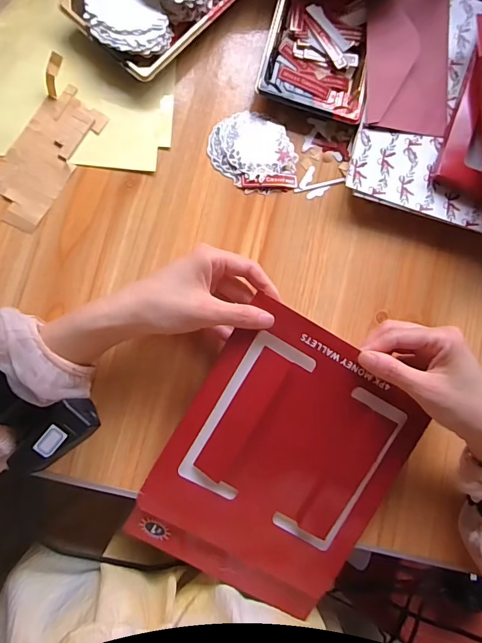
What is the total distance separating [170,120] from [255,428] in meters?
0.316

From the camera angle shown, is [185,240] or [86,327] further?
[185,240]

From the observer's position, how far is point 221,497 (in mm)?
361

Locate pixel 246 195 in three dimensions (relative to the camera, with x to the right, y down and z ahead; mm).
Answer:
(6, -128, 413)

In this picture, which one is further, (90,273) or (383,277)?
(383,277)

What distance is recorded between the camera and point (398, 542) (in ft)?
1.269

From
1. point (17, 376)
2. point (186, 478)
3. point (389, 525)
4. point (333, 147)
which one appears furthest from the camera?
point (333, 147)

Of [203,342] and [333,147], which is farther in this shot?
[333,147]

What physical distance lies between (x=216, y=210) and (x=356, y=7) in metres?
0.278

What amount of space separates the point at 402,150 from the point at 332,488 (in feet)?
1.122

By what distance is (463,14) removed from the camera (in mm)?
449

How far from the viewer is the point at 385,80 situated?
0.416m

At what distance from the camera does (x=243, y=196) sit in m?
0.412

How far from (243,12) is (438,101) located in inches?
9.09

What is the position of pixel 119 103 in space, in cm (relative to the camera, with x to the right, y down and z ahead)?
(-12.2, -21.9, 40.6)

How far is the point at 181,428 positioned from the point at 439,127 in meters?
0.403

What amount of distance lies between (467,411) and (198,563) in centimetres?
26.9

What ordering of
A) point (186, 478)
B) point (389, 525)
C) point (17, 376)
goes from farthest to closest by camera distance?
1. point (389, 525)
2. point (186, 478)
3. point (17, 376)

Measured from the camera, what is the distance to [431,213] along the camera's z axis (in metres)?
0.411

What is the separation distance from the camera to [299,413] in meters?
0.358

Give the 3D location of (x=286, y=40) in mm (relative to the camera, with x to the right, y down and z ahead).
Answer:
(49, -301, 433)

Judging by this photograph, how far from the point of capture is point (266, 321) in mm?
340

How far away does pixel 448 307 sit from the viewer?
0.429 m
